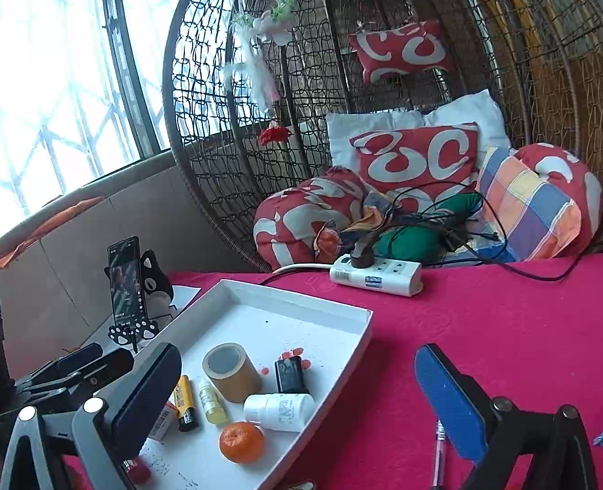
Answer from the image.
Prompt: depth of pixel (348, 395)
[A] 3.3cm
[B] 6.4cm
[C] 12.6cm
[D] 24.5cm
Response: D

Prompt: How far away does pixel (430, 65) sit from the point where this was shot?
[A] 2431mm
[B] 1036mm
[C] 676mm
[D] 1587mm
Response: C

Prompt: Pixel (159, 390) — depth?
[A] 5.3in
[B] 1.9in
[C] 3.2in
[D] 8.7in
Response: C

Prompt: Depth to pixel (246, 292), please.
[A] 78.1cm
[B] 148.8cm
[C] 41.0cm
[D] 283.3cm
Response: C

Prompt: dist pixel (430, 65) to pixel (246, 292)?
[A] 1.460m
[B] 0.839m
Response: B

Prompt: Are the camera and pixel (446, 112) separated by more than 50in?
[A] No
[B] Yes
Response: A

